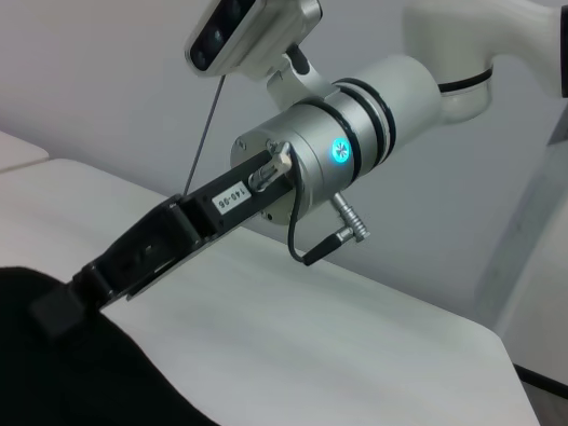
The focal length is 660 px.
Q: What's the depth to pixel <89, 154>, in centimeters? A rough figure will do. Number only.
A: 85
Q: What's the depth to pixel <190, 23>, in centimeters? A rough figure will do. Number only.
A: 80
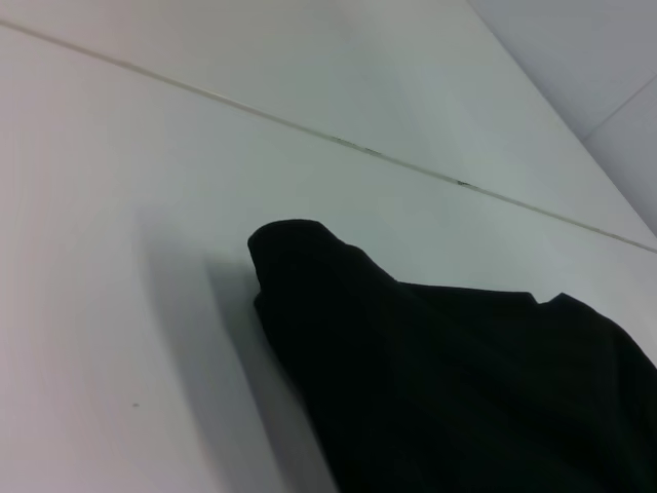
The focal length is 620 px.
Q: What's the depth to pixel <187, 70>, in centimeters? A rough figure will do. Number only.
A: 35
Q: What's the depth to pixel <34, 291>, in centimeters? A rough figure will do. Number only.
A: 20
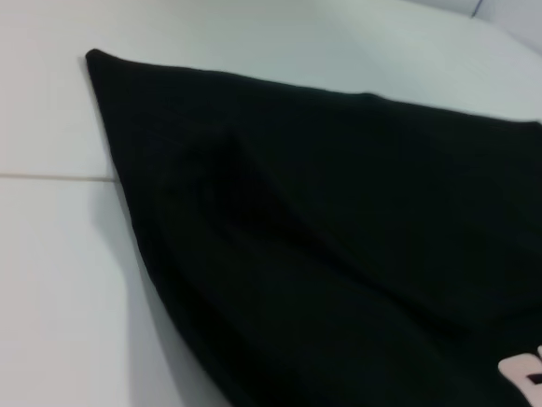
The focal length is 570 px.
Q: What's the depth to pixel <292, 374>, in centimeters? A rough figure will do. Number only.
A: 24
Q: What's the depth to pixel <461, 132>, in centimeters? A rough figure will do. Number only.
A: 57
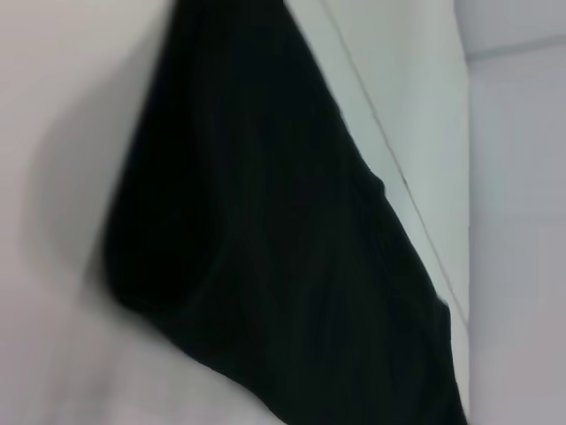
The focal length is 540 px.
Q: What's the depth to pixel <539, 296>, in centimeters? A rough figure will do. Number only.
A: 95
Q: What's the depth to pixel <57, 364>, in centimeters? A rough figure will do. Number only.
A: 16
